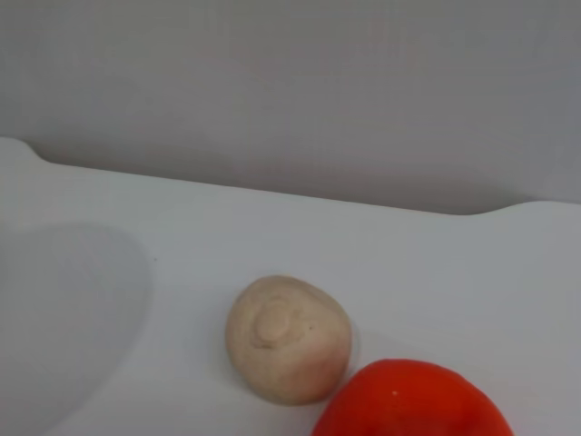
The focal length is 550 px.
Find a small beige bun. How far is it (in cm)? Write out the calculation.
Position in the image: (287, 338)
Edge pixels: (228, 312), (346, 371)
Size in pixels = sqrt((346 - 228)^2 + (371 - 312)^2) = 132 px
Real size: about 6.2 cm
Depth = focal length * real size / size in pixels = 550 * 6.2 / 132 = 25.8 cm
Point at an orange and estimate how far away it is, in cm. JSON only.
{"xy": [409, 400], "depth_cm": 22.1}
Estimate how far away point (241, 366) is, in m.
0.250
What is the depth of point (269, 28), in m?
0.311
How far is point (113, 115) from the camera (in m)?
0.395
